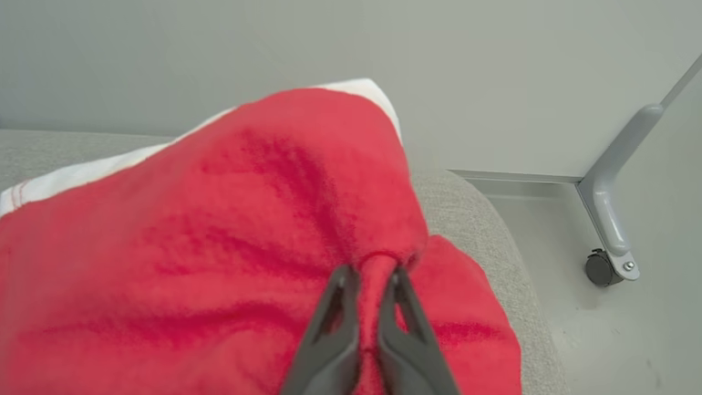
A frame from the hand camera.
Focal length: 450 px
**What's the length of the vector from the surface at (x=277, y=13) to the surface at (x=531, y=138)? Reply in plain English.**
The surface at (x=277, y=13) and the surface at (x=531, y=138) sit about 17 in from each other.

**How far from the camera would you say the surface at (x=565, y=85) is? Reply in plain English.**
Along the camera's viewing axis, the surface at (x=565, y=85) is 26 in out.

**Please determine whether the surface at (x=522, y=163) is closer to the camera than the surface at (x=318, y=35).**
No

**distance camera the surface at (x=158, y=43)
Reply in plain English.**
Looking through the camera, the surface at (x=158, y=43) is about 21 in away.

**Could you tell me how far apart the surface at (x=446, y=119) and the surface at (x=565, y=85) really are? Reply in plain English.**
As the crow flies, the surface at (x=446, y=119) to the surface at (x=565, y=85) is 7 in.

